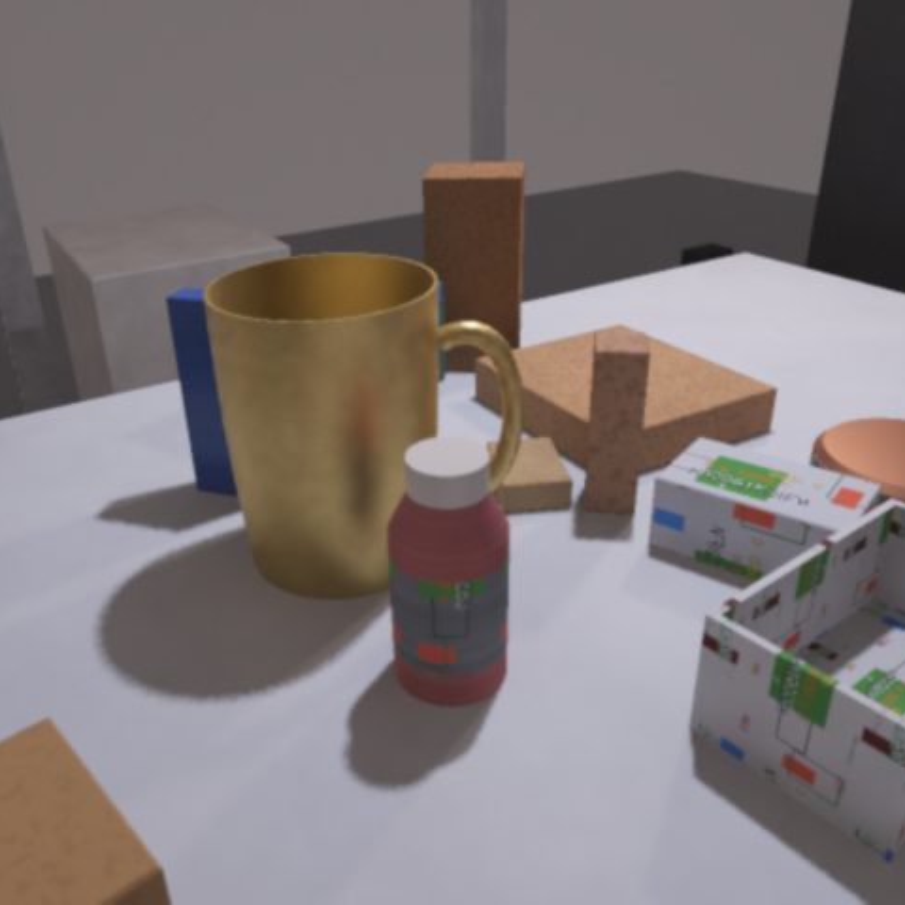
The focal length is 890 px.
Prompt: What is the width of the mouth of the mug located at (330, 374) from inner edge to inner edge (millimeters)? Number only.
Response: 97

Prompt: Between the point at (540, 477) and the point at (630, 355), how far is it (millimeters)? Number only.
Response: 81

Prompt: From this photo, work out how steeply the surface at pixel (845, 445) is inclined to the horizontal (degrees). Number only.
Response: 0

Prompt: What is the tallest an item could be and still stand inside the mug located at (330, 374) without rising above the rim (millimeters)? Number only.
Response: 126

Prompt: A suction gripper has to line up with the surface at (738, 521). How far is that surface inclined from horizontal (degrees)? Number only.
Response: 90

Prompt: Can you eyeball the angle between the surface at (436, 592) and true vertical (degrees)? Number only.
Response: 0

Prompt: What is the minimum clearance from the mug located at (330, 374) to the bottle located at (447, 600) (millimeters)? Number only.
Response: 32

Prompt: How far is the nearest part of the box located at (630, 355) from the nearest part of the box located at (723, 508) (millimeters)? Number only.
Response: 17

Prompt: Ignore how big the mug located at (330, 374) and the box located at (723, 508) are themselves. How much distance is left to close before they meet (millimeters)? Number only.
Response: 66

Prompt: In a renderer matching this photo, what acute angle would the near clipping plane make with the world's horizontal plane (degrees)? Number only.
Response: 63

